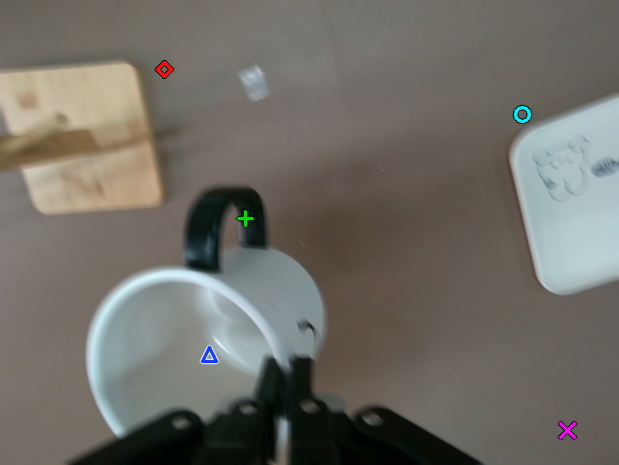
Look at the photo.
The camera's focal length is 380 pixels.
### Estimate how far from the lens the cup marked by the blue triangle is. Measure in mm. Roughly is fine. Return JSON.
{"estimate_mm": 215}

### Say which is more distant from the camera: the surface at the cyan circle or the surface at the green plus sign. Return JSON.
{"estimate": "surface at the cyan circle"}

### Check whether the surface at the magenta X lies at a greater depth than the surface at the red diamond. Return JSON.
{"estimate": true}

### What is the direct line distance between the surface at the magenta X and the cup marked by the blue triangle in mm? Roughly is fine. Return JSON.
{"estimate_mm": 608}

